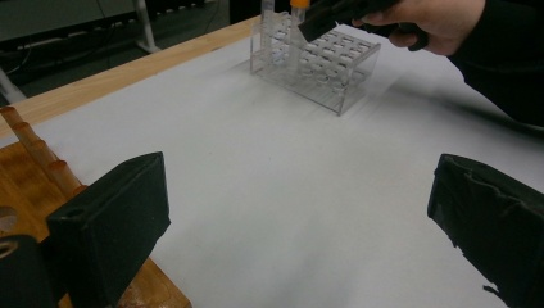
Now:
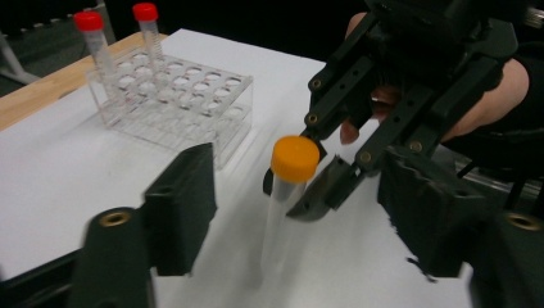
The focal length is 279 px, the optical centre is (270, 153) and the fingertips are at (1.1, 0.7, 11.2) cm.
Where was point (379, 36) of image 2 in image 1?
out of view
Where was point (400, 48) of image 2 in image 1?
out of view
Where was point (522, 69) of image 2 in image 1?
out of view
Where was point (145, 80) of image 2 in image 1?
[293, 37]
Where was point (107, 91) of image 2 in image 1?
[261, 42]
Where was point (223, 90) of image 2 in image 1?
[356, 51]
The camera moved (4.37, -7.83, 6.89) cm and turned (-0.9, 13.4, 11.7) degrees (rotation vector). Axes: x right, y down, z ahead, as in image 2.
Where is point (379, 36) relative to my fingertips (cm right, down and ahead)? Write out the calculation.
Match in image 1: out of view, so can't triangulate
Estimated depth ≈ 15.2 cm
Right of the camera = (x − centre x) × depth ÷ focal length = (379 − 270) × 15.2 ÷ 279 = 5.9 cm
Down from the camera = (y − centre y) × depth ÷ focal length = (36 − 153) × 15.2 ÷ 279 = -6.4 cm
Offset = (right, down, depth) − fingertips = (5.9, -6.4, 15.2) − (1.1, 0.7, 11.2) = (4.8, -7.1, 4.0) cm
Between the fingers? no
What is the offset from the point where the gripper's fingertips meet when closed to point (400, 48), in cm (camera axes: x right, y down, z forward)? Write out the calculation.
Match in image 1: out of view, so can't triangulate
Estimated depth ≈ 14.7 cm
Right of the camera = (x − centre x) × depth ÷ focal length = (400 − 270) × 14.7 ÷ 279 = 6.8 cm
Down from the camera = (y − centre y) × depth ÷ focal length = (48 − 153) × 14.7 ÷ 279 = -5.5 cm
Offset = (right, down, depth) − fingertips = (6.8, -5.5, 14.7) − (1.1, 0.7, 11.2) = (5.7, -6.2, 3.5) cm
Between the fingers? no
